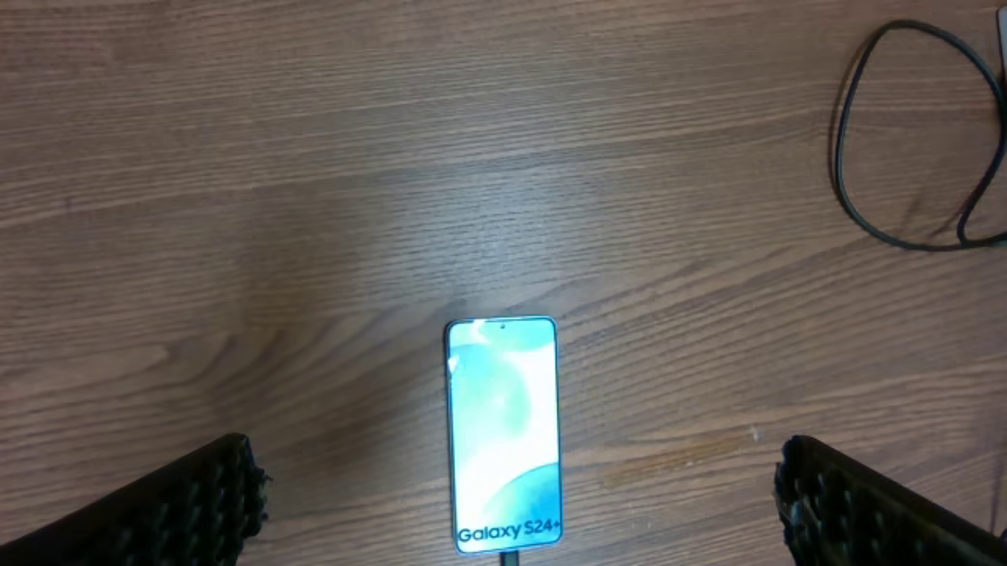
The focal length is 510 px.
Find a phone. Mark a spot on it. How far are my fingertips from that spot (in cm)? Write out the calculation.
Where the fingertips would meet: pixel (499, 464), depth: about 9.5 cm
Phone: pixel (501, 356), depth: about 34.2 cm
Ahead = object depth - fingertip depth = 34.2 - 9.5 = 24.7 cm
Right of the fingertips: about -0.2 cm
Down from the fingertips: about 1.4 cm
Total distance = sqrt(ahead^2 + right^2 + down^2) = sqrt(24.7^2 + (-0.2)^2 + 1.4^2) = 24.7 cm
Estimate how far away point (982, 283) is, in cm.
43.1
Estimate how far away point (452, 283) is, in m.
0.34
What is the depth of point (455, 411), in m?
0.34
